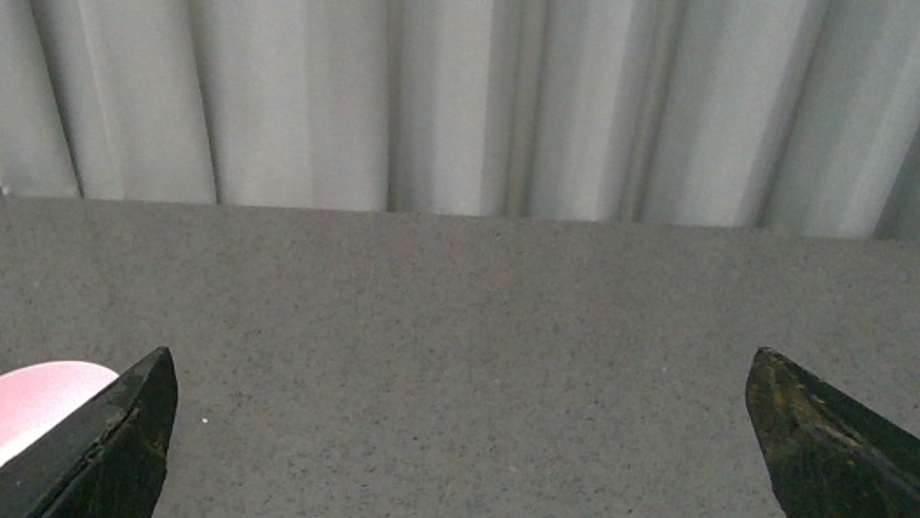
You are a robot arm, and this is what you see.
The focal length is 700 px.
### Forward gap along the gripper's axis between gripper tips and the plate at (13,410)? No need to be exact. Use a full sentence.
The plate at (13,410) lies ahead of the gripper tips, along the gripper axis, by 23 cm.

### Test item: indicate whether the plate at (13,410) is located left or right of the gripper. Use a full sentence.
To reach the plate at (13,410), the hand has to go left.

